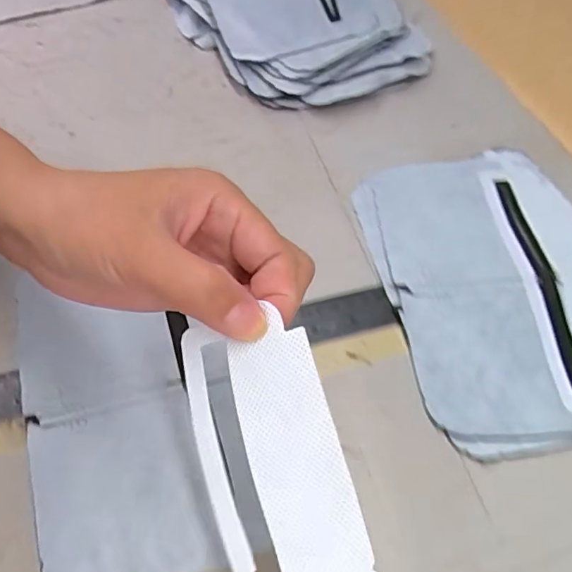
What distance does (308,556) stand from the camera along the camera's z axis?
0.18 m

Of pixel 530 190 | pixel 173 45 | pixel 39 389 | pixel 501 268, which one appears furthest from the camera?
pixel 173 45

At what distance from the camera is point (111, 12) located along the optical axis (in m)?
0.46

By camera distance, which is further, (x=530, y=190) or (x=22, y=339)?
(x=530, y=190)

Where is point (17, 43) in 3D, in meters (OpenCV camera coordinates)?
(-0.230, -0.208, 0.431)

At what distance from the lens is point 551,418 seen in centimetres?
32.0

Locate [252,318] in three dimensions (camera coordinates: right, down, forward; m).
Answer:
(-0.012, 0.011, 0.189)

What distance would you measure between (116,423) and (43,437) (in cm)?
4.0

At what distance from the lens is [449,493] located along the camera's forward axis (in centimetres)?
29.7

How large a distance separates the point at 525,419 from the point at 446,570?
0.312ft

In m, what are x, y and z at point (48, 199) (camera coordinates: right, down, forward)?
(-0.092, -0.033, 0.197)

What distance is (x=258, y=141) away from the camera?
410 mm

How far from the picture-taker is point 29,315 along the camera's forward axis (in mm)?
316

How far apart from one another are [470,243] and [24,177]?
28.3 cm

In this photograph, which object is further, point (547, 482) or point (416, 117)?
point (416, 117)

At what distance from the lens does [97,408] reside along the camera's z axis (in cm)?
29.5

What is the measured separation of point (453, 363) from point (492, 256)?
0.274 feet

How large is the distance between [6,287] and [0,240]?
0.12 meters

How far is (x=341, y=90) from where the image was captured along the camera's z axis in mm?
426

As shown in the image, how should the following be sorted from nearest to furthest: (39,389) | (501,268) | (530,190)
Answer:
(39,389) < (501,268) < (530,190)

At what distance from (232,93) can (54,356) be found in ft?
0.83

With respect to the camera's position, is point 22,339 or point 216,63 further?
point 216,63

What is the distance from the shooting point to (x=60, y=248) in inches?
7.53
